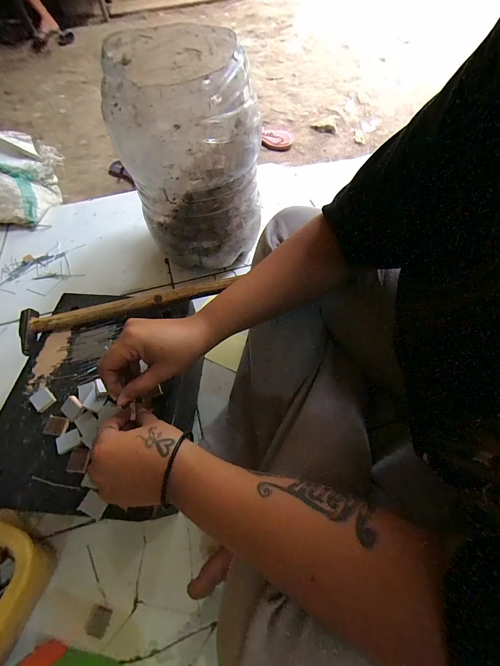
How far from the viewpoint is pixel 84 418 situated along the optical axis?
314mm

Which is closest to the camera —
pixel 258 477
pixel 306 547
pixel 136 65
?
pixel 306 547

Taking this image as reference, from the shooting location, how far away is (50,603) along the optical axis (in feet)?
1.099

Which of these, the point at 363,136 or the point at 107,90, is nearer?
the point at 107,90

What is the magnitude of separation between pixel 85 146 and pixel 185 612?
1.450 m

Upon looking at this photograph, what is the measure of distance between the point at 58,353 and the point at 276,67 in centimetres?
186.0

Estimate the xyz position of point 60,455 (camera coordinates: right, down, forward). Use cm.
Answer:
(-20.9, 13.5, 29.9)

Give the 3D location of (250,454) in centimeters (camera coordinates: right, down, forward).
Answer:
(0.0, 15.9, 35.3)

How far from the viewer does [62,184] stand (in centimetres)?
100.3

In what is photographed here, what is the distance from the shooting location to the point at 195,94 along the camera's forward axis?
13.43 inches

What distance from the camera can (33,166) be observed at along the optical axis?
75.2cm

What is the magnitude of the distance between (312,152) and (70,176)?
0.912m

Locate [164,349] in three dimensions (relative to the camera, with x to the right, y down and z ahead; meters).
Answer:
(-0.081, 0.016, 0.260)

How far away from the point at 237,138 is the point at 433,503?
51.0 centimetres

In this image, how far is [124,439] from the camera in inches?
9.32

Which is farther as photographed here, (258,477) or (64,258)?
(64,258)

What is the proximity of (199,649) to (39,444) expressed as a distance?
304 mm

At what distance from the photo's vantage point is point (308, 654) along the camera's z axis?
0.178 metres

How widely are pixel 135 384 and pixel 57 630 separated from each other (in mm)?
336

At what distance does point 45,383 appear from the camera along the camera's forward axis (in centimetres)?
34.4

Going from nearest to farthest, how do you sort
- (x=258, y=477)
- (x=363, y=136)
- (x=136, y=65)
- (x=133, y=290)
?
(x=258, y=477) < (x=136, y=65) < (x=133, y=290) < (x=363, y=136)

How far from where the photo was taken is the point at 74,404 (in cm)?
32.0

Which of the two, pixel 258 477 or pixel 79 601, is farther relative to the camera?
pixel 79 601
